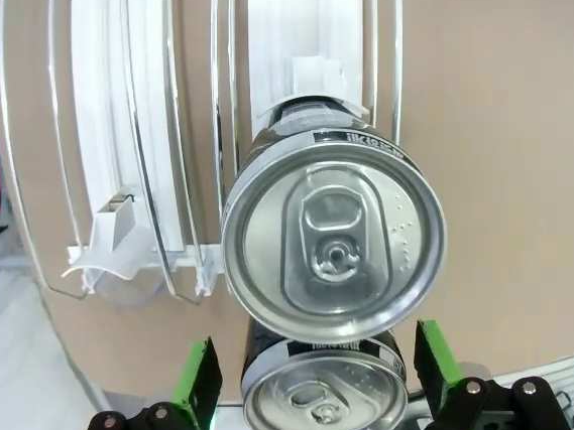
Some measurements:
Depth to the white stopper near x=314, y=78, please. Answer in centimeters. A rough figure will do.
20 centimetres.
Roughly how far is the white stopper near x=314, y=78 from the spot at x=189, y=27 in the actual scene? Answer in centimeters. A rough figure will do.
8 centimetres.
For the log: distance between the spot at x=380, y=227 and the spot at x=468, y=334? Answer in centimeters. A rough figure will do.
27 centimetres.
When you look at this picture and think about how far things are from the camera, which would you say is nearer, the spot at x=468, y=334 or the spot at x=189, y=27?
The spot at x=189, y=27.
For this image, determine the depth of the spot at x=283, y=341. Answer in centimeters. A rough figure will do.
11 centimetres.
